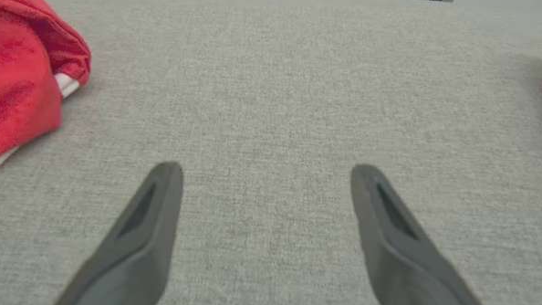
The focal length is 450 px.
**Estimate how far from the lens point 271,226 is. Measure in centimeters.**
~18.1 cm

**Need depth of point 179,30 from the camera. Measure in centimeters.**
~30.9 cm

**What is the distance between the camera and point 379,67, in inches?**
~11.1 in

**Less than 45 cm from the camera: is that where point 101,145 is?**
yes

